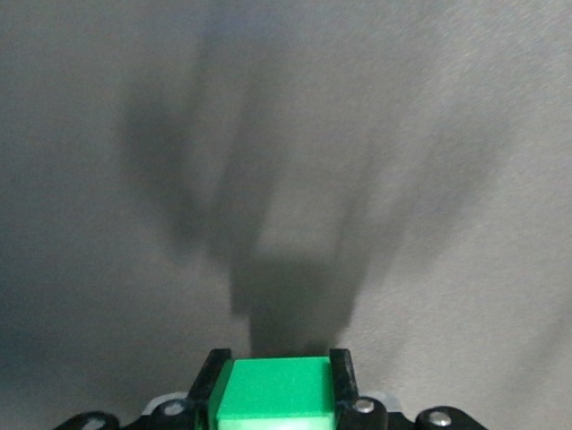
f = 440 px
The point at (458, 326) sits 17 centimeters from the camera.
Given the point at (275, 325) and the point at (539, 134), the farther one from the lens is the point at (275, 325).
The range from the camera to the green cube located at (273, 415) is 12 centimeters.
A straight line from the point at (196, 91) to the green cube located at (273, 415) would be 11 centimeters long.
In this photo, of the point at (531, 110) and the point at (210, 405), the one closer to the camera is the point at (210, 405).
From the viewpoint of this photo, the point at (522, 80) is 14 centimeters away.
